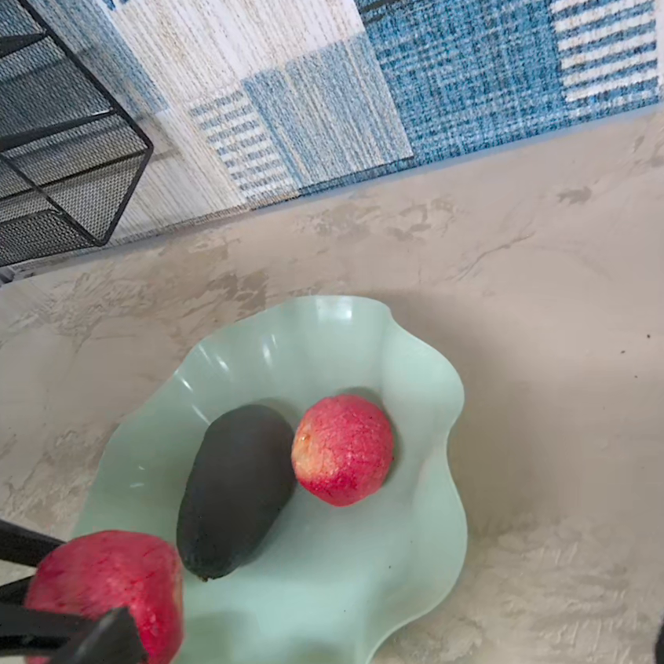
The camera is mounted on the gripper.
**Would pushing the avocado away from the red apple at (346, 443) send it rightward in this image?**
no

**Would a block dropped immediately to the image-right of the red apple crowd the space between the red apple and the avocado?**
no

